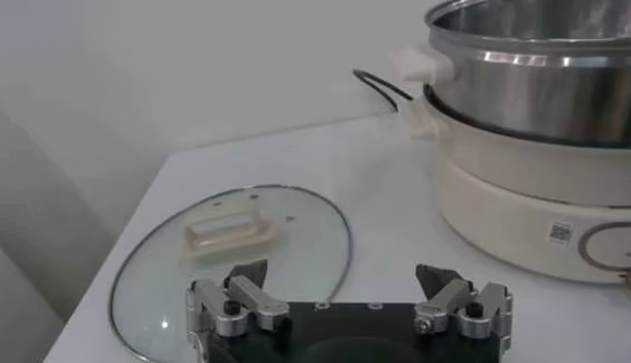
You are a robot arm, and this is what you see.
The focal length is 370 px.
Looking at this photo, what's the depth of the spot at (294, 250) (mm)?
about 435 millimeters
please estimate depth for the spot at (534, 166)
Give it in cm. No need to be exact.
about 29 centimeters
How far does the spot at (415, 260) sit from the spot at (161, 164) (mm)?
about 548 millimeters
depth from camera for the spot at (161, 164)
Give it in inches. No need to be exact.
about 29 inches
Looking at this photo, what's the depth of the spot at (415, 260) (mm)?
about 396 millimeters
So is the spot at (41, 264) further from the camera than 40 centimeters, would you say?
yes
